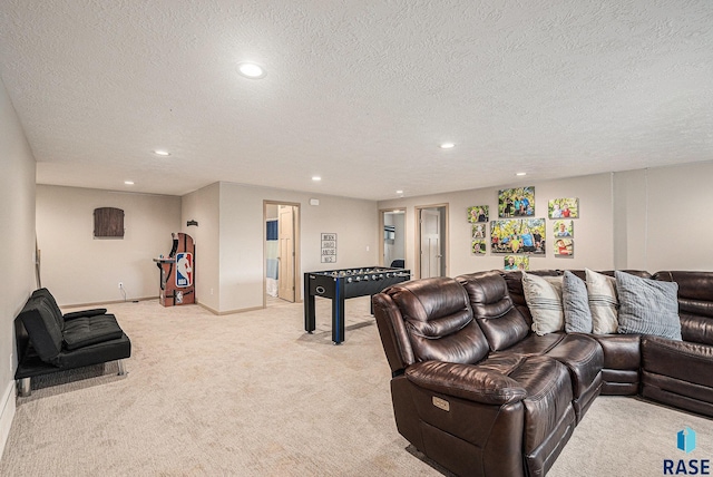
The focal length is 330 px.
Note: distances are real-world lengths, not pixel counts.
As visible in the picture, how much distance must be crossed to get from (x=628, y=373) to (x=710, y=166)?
3.45m

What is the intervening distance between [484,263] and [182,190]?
625cm

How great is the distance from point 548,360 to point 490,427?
2.63 feet

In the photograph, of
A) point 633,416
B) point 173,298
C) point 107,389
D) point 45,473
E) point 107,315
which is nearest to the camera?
point 45,473

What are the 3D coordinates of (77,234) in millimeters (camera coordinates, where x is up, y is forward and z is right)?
(78, 6578, -5564)

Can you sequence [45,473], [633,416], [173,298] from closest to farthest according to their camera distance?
1. [45,473]
2. [633,416]
3. [173,298]

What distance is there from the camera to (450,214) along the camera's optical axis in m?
6.96

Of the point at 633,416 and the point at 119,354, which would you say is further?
the point at 119,354

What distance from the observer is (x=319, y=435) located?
2252mm

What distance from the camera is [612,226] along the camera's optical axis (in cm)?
501

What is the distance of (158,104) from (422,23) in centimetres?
204

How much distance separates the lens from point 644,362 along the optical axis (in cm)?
270

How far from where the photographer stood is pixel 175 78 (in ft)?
6.91

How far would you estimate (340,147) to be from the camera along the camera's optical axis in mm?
3664

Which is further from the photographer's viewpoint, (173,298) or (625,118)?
(173,298)

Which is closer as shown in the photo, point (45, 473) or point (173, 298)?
point (45, 473)

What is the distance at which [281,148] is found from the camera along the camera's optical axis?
3.71 metres

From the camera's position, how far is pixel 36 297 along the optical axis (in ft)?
11.0

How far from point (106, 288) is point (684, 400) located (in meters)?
8.88

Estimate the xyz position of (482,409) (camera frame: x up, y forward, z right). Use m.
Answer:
(-0.84, 1.62, 0.62)

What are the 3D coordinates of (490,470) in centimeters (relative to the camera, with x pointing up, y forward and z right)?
(-114, 162, 66)

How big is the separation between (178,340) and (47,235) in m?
4.26

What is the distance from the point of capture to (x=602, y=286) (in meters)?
3.14
